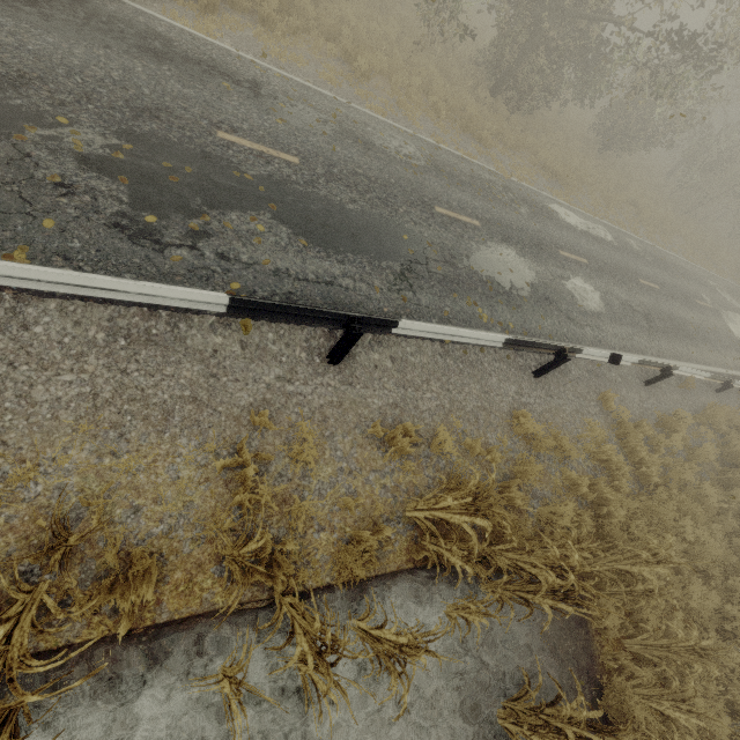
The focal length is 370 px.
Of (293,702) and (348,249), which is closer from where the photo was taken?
(293,702)

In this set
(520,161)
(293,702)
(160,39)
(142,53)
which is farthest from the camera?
(520,161)

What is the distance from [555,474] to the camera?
279 inches

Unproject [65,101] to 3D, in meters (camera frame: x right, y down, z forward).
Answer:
(-4.50, -3.97, 5.47)

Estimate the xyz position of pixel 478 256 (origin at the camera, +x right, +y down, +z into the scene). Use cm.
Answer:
(268, -282, 917)

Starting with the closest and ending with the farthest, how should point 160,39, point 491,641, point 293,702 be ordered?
point 293,702 < point 491,641 < point 160,39

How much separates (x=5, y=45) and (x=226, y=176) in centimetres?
336

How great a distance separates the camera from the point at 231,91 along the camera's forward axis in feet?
24.9

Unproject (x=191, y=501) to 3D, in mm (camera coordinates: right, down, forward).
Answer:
(-1965, 1444, 4070)

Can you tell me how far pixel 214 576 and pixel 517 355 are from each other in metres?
7.10

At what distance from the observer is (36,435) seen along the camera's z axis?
3711mm

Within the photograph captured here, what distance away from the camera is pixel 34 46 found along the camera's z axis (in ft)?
18.6

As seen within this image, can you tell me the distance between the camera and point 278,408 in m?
5.07

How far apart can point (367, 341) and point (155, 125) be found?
497 cm

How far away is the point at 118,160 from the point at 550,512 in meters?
9.05

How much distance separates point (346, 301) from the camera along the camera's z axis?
252 inches

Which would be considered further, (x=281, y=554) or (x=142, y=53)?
(x=142, y=53)

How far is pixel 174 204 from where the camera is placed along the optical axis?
18.3ft

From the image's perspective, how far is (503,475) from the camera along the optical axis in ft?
21.2

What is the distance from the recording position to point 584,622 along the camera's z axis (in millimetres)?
6039

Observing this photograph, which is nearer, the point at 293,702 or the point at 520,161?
the point at 293,702

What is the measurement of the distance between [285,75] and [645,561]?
1248 centimetres

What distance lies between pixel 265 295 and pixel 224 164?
2716 millimetres
